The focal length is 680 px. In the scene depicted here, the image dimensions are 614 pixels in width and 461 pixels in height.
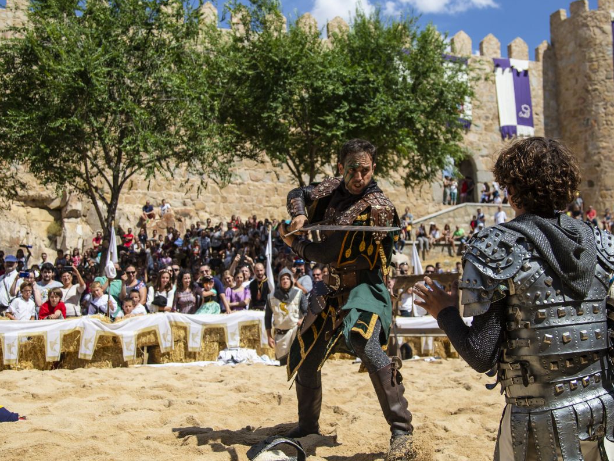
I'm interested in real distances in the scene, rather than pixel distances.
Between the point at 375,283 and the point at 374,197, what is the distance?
530 mm

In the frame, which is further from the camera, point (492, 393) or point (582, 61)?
point (582, 61)

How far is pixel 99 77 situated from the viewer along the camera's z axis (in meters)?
12.2

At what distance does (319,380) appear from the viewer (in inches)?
171

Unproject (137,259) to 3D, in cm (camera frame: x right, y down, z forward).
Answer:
(-382, 66, 1549)

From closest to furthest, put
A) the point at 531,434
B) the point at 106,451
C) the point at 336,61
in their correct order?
the point at 531,434
the point at 106,451
the point at 336,61

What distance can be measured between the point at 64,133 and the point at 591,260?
1180cm

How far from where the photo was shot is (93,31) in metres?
12.6

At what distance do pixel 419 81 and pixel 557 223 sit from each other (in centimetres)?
1529

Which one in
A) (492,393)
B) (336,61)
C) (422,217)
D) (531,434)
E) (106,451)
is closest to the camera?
(531,434)

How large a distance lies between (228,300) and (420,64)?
31.3 feet

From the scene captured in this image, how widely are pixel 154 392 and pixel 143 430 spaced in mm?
1216

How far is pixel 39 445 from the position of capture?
4.04 m

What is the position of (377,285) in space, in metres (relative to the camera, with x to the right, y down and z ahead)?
(0.43, 0.34, 4.19)

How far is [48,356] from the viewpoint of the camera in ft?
25.2

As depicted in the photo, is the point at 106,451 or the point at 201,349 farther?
the point at 201,349

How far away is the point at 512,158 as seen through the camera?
2.37 m

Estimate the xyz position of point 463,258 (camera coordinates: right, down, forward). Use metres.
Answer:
(0.52, 0.09, 2.26)

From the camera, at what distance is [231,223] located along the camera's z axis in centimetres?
1954

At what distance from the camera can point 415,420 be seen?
4965 mm

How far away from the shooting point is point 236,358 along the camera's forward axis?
8.50 meters

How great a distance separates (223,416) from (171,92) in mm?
9466
